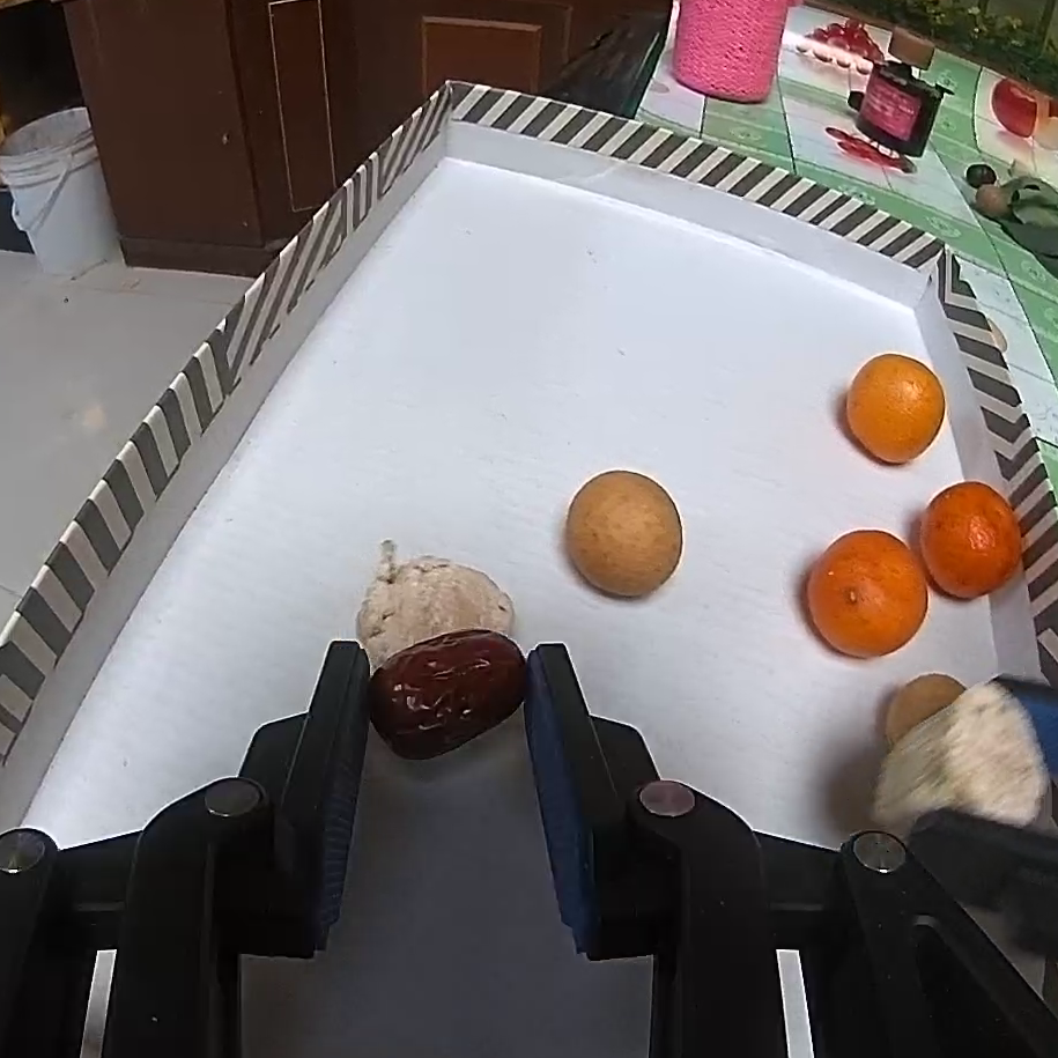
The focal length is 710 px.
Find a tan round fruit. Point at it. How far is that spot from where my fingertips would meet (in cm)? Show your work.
Where the fingertips would meet: at (442, 684), depth: about 13.1 cm
Tan round fruit: at (622, 533), depth: about 14.6 cm
Ahead = object depth - fingertip depth = 14.6 - 13.1 = 1.5 cm
Right of the fingertips: about 3.8 cm
Down from the fingertips: about -2.7 cm
Distance = sqrt(ahead^2 + right^2 + down^2) = sqrt(1.5^2 + 3.8^2 + (-2.7)^2) = 4.9 cm
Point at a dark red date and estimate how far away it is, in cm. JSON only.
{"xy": [445, 693], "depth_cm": 11.1}
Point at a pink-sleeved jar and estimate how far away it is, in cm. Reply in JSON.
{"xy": [735, 2], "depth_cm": 35.4}
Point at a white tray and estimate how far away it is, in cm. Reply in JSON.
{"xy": [568, 297], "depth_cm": 22.7}
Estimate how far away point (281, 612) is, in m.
0.149
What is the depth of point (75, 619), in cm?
12.0
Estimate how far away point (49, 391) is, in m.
1.301
